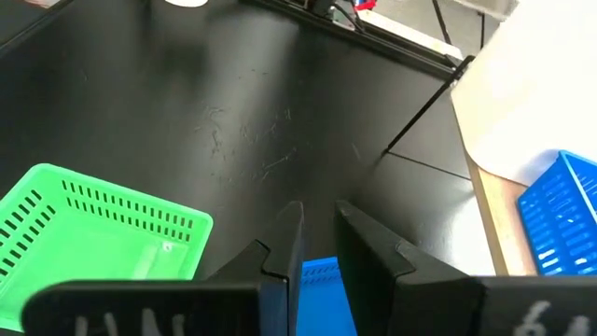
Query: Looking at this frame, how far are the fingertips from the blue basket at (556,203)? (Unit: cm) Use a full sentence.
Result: The Euclidean distance from the gripper fingertips to the blue basket at (556,203) is 22.9 cm.
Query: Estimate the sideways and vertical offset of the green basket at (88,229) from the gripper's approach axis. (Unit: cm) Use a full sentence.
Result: To line the gripper up with the green basket at (88,229) in its own frame, it should move 20.4 cm left and 9.4 cm down.
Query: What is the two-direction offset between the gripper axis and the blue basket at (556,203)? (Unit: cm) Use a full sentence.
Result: The sideways and vertical offset from the gripper's axis to the blue basket at (556,203) is 19.1 cm right and 5.2 cm down.
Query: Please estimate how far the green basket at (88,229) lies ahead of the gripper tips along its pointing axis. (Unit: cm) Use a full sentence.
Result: In the gripper's forward direction, the gap from the tips to the green basket at (88,229) measures 14.5 cm.
